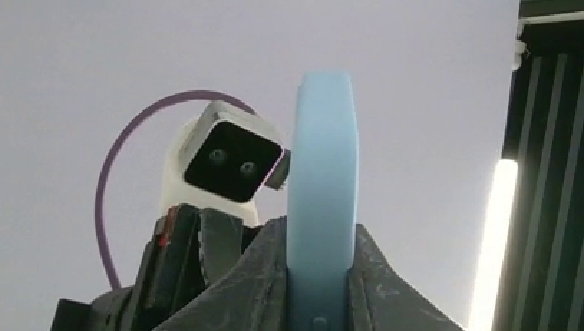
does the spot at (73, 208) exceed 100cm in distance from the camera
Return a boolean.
false

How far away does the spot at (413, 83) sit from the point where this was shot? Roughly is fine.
91cm

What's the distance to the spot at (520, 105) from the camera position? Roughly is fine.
270cm

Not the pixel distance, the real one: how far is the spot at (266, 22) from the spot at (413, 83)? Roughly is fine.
24cm

